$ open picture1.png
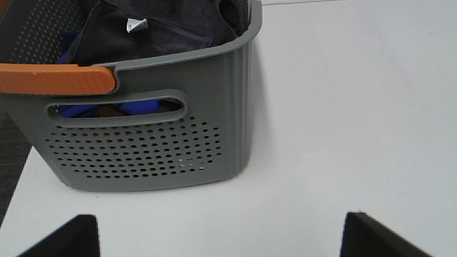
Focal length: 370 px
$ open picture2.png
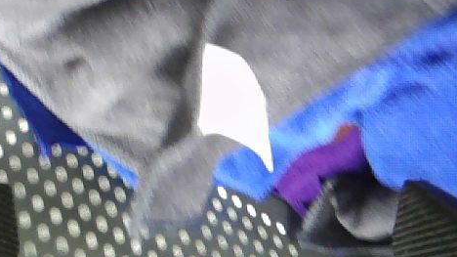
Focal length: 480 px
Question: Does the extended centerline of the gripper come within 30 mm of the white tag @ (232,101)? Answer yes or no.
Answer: yes

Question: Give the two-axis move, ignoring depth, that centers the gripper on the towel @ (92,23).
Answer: I'd say 42 mm to the left and 31 mm up.

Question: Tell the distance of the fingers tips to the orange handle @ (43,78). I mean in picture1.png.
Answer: Approximately 234 mm.

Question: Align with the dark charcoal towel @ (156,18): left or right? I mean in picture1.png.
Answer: Confirmed: left.

